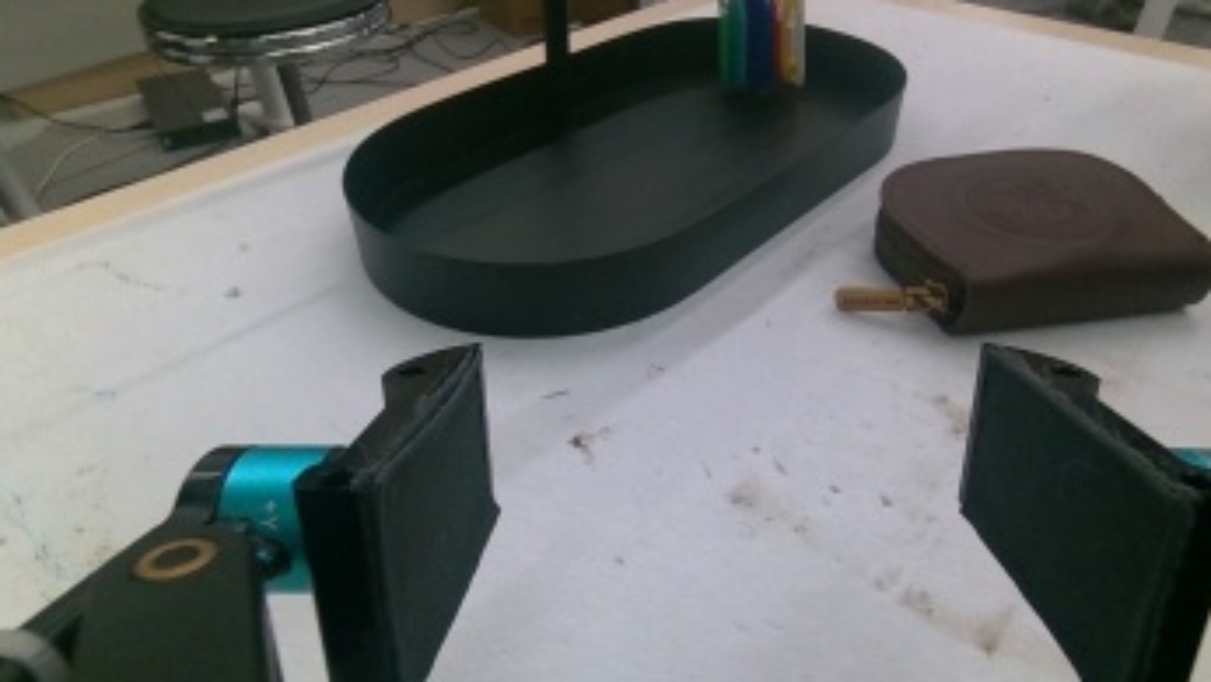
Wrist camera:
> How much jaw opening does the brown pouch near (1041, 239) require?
0.110 m
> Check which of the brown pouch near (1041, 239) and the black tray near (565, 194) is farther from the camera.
The black tray
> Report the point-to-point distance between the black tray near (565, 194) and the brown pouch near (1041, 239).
0.194 m
